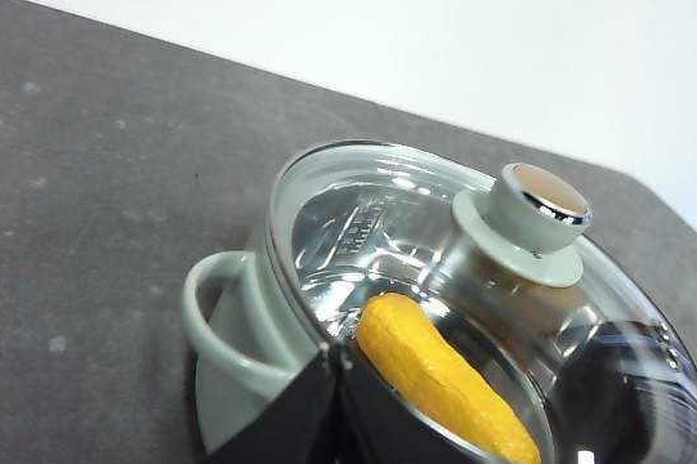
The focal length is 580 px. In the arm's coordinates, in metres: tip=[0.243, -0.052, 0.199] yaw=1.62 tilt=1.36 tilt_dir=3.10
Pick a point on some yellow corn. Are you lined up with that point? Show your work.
Yellow corn: at (445, 382)
Spot straight below the gripper: below the picture
Offset right in the picture ≈ 0.104 m
Offset up in the picture ≈ 0.122 m
Picture right, in the arm's axes = (cos(yaw), sin(yaw)) = (cos(1.62), sin(1.62)) = (-0.049, 0.999)
Picture up, in the arm's axes = (-sin(yaw), cos(yaw)) = (-0.999, -0.049)
Move = offset right × picture right + offset up × picture up = 0.104 × (-0.049, 0.999) + 0.122 × (-0.999, -0.049) = (-0.127, 0.098) m
New position = tip + move = (0.243, -0.052) + (-0.127, 0.098) = (0.116, 0.046) m
Length of the move = √((-0.127)² + 0.098²) = 0.160 m
Lined up (within 0.02 m)? 0.160 ≥ 0.02, so no
